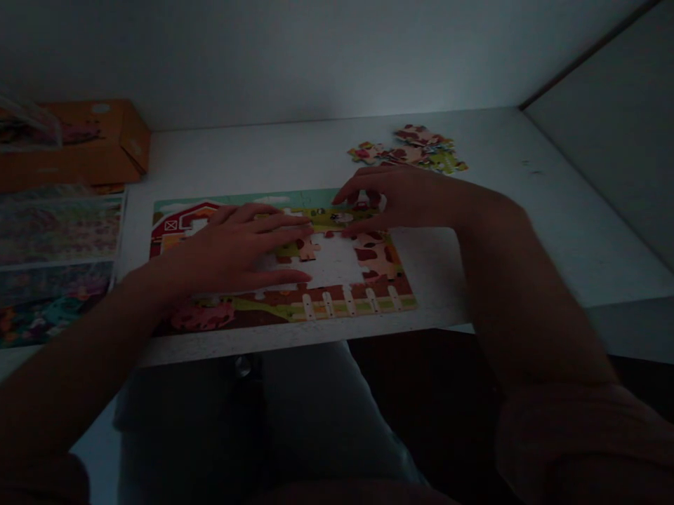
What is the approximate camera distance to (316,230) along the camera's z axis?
292mm

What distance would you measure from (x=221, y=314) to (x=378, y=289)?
0.188 m

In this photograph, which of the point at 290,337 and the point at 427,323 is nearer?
the point at 290,337

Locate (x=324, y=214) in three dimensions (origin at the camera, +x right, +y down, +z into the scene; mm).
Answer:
(-18, -68, 301)

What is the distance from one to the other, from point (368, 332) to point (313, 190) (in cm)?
25.1

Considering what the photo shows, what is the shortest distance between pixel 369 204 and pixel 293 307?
0.689 ft

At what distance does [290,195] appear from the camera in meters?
0.302

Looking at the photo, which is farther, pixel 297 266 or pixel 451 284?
pixel 451 284

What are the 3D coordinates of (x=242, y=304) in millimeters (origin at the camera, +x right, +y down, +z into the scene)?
(-106, 79, 232)

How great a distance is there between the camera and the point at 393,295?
0.927 ft

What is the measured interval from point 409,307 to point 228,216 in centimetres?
24.9

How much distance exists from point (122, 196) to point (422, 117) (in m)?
0.513

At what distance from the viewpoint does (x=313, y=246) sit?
0.922ft

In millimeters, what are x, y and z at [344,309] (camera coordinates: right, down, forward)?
(7, 87, 261)

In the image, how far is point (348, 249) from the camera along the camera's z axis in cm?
29.2

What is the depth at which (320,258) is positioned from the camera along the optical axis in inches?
10.92

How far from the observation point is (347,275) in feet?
0.915

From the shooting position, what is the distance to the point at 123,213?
23.1cm

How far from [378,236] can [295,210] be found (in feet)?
0.395

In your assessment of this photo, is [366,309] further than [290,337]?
Yes

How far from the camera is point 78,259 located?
7.71 inches
